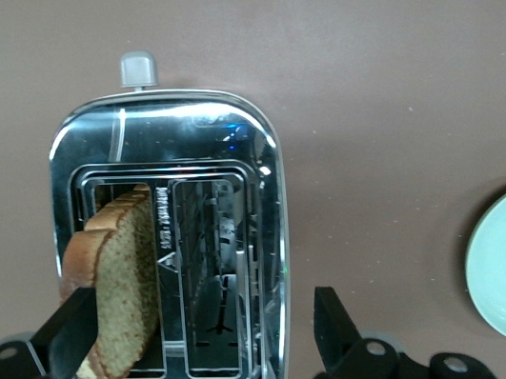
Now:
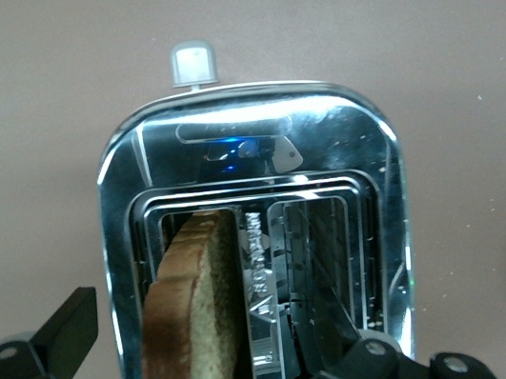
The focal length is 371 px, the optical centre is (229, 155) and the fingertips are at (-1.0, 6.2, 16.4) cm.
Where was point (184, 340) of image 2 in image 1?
[91, 270]
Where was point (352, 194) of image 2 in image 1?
[236, 179]
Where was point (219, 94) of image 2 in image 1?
[139, 97]
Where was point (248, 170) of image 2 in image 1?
[158, 156]
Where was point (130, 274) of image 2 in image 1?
[69, 228]
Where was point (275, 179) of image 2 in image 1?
[178, 163]
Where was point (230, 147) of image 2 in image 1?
[144, 137]
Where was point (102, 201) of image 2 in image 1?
[51, 171]
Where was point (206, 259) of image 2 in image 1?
[128, 221]
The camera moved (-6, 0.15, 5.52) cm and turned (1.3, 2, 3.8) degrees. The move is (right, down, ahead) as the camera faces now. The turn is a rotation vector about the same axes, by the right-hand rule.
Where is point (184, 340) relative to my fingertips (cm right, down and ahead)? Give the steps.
In image 1: (91, 270)
Lens distortion: small
Corrected for the turn = (91, 270) rotated by (-1.3, -2, -3.8) degrees = (83, 290)
Shift in x = 83 - 184 = -101 px
Pixels from centre = 83 - 229 = -146 px
Depth = (focal length * move right - pixels from centre * move ahead) / shift = (371 * (-6) - (-146) * 5.52) / (-101) = (-2226 - (-805.92)) / (-101) = -1420.08 / (-101) = 14.1 cm
Right of the camera = (x - centre x) * depth / focal length = (184 - 229) * 14.1 / 371 = -1.7 cm
Down from the camera = (y - centre y) * depth / focal length = (340 - 155) * 14.1 / 371 = 7.0 cm
Offset = (right, down, depth) - fingertips = (-1.7, 7.0, 14.1) - (-1.0, 6.2, 16.4) = (-0.7, 0.8, -2.3) cm
Between the fingers? yes
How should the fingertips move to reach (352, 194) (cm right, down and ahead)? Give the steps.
In image 1: (236, 179)
Lens distortion: small
Corrected for the turn = (236, 179) rotated by (-1.3, -2, -3.8) degrees = (225, 187)
Shift in x = 225 - 352 = -127 px
Pixels from centre = 225 - 229 = -4 px
Depth = (focal length * move right - pixels from centre * move ahead) / shift = (371 * (-6) - (-4) * 5.52) / (-127) = (-2226 - (-22.08)) / (-127) = -2203.92 / (-127) = 17.4 cm
Right of the camera = (x - centre x) * depth / focal length = (352 - 229) * 17.4 / 371 = 5.8 cm
Down from the camera = (y - centre y) * depth / focal length = (194 - 155) * 17.4 / 371 = 1.8 cm
Offset = (right, down, depth) - fingertips = (5.8, 1.8, 17.4) - (-1.0, 6.2, 16.4) = (6.8, -4.4, 1.0) cm
Between the fingers? no
